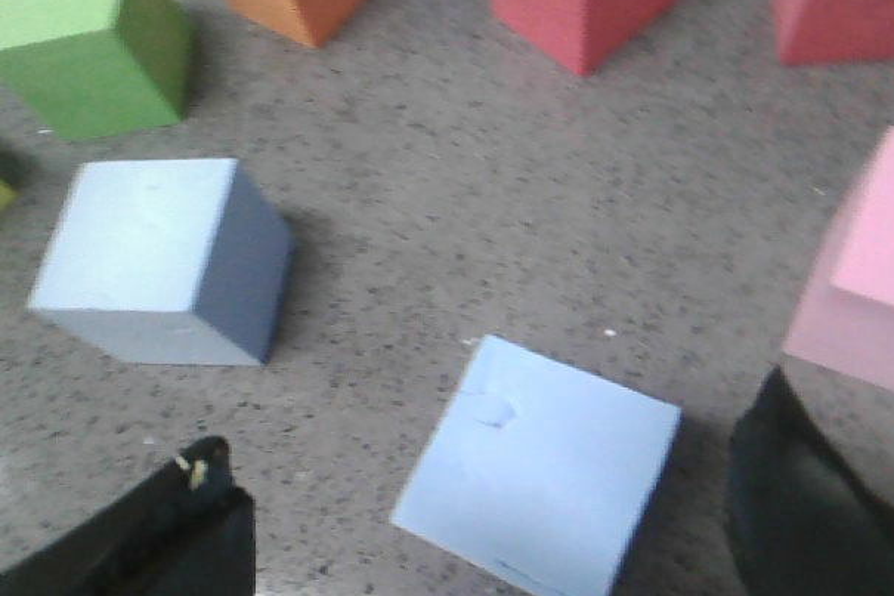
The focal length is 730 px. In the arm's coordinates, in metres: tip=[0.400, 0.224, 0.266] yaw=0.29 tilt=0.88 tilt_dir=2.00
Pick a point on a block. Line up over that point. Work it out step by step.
Block: pixel (537, 472)
Spot straight below the gripper: (541, 562)
Gap right in the picture ≈ 0.001 m
Gap up in the picture ≈ 0.023 m
Picture right, in the arm's axes = (cos(yaw), sin(yaw)) = (cos(0.29), sin(0.29)) = (0.958, 0.286)
Picture up, in the arm's axes = (-sin(yaw), cos(yaw)) = (-0.286, 0.958)
Move = gap right × picture right + gap up × picture up = 0.001 × (0.958, 0.286) + 0.023 × (-0.286, 0.958) = (-0.006, 0.022) m
New position = tip + move = (0.400, 0.224) + (-0.006, 0.022) = (0.394, 0.246) m
Distance to move = √((-0.006)² + 0.022²) = 0.023 m
Already lined up (within 0.02 m)? 0.023 ≥ 0.02, so no
